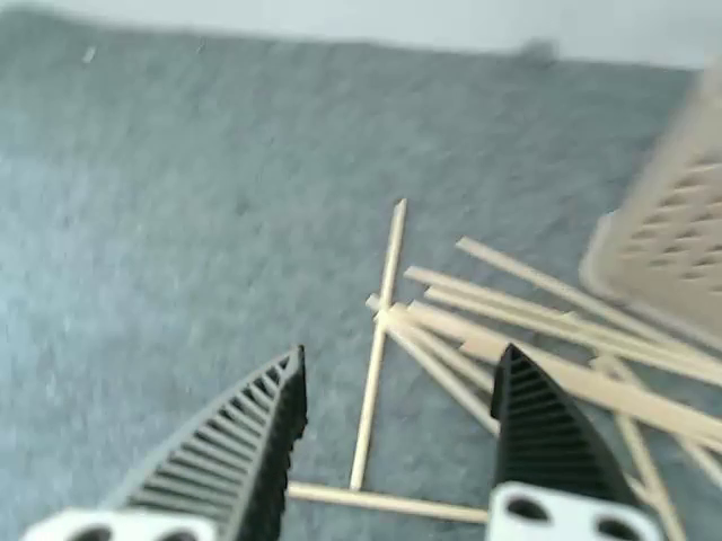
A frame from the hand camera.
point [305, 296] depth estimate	32.5 cm
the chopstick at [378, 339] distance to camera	30.6 cm
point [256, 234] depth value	34.9 cm
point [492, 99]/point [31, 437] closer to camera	Point [31, 437]
